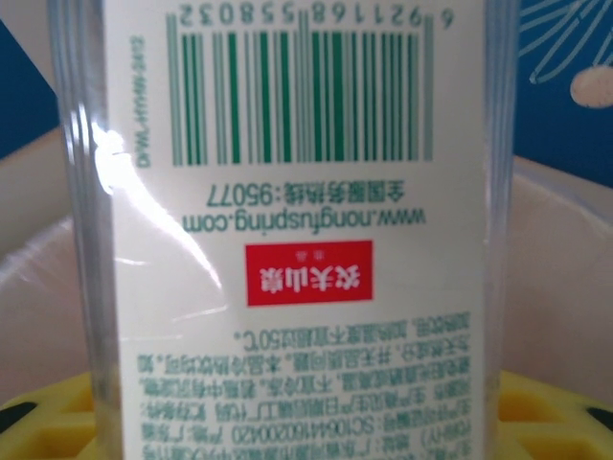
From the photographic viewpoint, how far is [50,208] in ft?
1.990

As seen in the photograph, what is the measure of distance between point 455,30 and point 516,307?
0.165 m

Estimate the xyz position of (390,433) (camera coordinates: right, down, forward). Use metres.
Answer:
(0.011, 0.027, 0.049)

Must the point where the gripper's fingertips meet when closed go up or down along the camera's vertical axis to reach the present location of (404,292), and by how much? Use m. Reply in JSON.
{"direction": "up", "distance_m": 0.025}

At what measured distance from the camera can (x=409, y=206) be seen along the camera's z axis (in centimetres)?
5.1

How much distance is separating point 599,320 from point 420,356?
0.140m

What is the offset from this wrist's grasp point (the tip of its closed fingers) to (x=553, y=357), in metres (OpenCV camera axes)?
(0.113, 0.025, 0.078)

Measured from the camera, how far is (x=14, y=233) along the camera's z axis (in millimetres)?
584

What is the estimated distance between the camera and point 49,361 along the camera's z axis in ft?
0.499

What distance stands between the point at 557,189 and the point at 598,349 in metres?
0.277

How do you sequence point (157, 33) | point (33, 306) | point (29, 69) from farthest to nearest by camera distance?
point (29, 69) > point (33, 306) > point (157, 33)

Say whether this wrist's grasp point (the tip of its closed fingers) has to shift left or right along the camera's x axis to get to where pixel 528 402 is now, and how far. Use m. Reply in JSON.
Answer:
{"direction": "right", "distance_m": 0.039}

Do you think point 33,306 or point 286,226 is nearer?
point 286,226

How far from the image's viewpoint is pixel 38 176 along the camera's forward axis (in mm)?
573

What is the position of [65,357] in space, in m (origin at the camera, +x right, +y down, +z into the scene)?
(-0.100, 0.054, 0.156)

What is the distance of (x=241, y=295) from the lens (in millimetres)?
49

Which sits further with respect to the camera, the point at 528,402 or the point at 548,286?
the point at 548,286

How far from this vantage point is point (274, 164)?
0.161 ft

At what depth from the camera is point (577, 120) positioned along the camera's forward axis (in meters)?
0.324

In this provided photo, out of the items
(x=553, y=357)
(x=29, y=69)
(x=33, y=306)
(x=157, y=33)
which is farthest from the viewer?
(x=29, y=69)

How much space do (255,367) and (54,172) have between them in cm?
67.3

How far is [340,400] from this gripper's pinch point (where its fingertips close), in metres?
0.046

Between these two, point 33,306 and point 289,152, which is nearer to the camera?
point 289,152

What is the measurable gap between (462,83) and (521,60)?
1.121 feet

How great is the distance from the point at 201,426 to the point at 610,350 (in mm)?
168

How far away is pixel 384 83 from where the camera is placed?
5.0 cm

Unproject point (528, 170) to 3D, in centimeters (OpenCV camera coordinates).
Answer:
(23.1, -6.2, 38.6)
